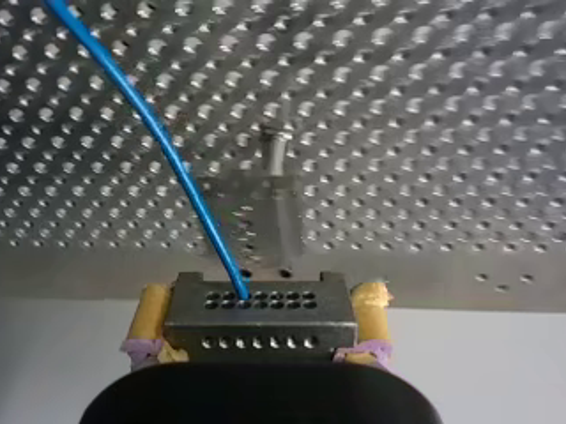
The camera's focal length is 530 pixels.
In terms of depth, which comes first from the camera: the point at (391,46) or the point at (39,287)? the point at (391,46)
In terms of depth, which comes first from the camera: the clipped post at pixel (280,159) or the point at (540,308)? the clipped post at pixel (280,159)
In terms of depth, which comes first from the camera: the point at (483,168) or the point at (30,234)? the point at (483,168)
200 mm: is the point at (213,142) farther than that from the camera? yes
